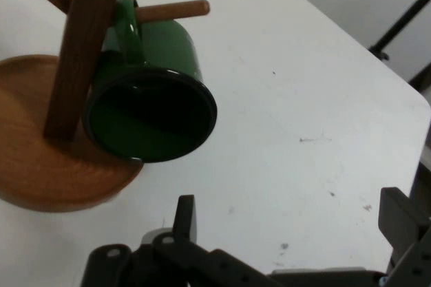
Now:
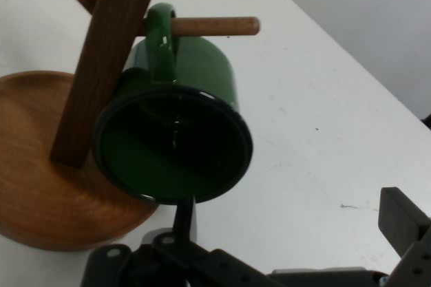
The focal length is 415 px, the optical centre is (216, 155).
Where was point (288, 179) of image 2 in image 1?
[252, 124]
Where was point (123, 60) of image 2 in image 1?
[99, 49]
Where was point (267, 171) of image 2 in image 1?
[233, 119]
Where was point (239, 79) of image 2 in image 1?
[199, 35]
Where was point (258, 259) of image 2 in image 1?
[233, 196]
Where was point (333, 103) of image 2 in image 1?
[287, 46]
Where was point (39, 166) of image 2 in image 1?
[36, 143]
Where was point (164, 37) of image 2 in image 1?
[131, 25]
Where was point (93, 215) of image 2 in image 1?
[91, 179]
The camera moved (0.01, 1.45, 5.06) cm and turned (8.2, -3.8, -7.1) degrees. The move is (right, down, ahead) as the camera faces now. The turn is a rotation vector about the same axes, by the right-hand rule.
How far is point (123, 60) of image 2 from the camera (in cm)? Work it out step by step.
Match in image 1: (99, 49)
Lens distortion: small
Without the rotation = (99, 49) rotated by (-8.2, 3.8, 7.1) degrees = (141, 100)
Disparity in y = 100 - 60 = 40 px
Pixels from centre = 100 - 155 = -55 px
Depth = (focal length * move down - pixels from centre * move ahead) / disparity = (415 * 1.45 - (-55) * 5.06) / 40 = (601.75 - (-278.3)) / 40 = 880.05 / 40 = 22.0 cm
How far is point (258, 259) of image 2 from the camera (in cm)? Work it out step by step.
Match in image 1: (233, 196)
Lens distortion: small
Without the rotation = (233, 196) rotated by (-8.2, 3.8, 7.1) degrees = (252, 261)
Disparity in x = 252 - 258 = -6 px, too small to triangulate
Depth ≈ 34.4 cm
